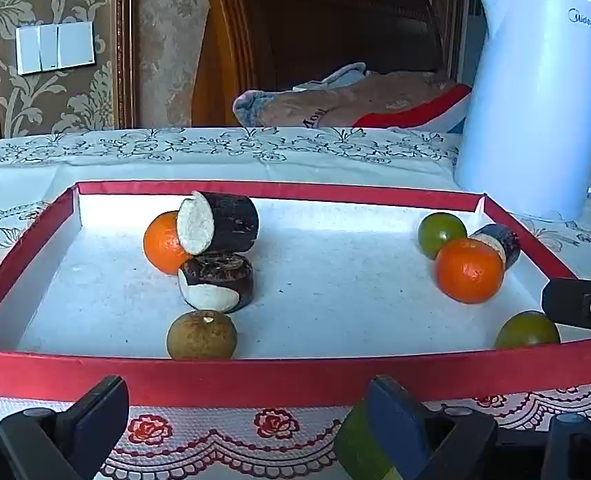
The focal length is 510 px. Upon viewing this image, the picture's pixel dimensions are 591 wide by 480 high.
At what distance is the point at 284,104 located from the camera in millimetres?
1182

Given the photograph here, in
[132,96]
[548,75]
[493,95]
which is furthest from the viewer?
[132,96]

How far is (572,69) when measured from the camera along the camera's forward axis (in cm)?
41.7

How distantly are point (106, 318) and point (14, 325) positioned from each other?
0.051 metres

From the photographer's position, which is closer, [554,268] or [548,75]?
[554,268]

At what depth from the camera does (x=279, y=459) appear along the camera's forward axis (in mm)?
189

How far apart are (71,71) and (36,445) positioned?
0.991 metres

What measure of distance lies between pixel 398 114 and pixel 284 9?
443 millimetres

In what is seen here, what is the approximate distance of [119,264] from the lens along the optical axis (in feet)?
1.020

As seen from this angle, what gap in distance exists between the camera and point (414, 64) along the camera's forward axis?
91.21 inches

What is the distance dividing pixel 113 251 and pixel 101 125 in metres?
0.791

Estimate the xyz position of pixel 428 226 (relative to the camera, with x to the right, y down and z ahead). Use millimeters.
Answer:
(91, -10, 343)

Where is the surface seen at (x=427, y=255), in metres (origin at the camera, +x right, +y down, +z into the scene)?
(0.091, 0.010, 0.347)

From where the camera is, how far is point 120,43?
0.991 metres

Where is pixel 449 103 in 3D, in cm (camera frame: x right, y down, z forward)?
(53.9, -47.4, 169.6)

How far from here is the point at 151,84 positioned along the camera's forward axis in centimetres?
116.1

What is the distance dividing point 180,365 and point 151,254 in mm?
122

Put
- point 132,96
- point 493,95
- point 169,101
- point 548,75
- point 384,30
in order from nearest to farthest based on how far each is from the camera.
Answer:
point 548,75, point 493,95, point 132,96, point 169,101, point 384,30

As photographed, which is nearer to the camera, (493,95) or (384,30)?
(493,95)

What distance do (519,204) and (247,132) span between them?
13.44 inches

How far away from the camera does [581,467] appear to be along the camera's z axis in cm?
8.0

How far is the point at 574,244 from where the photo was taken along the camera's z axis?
0.407 m

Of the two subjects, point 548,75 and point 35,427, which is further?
point 548,75
